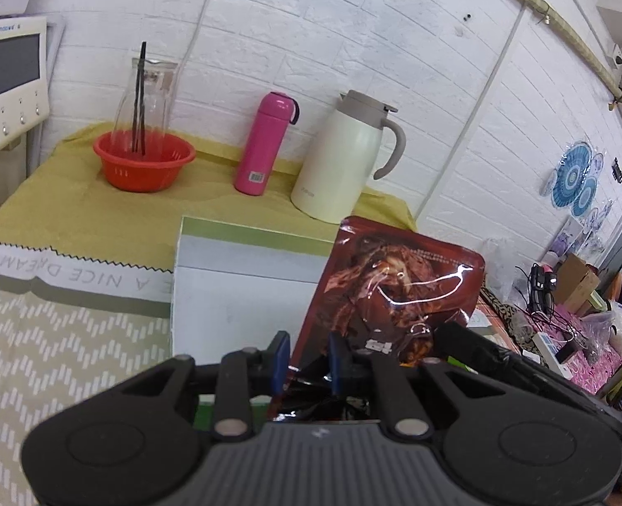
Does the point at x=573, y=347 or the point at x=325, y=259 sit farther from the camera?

the point at x=573, y=347

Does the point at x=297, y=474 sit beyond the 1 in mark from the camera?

yes

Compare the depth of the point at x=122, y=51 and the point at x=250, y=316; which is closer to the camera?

the point at x=250, y=316

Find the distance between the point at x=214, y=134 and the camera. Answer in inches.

roughly 22 in

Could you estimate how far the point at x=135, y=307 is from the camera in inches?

roughly 10 in

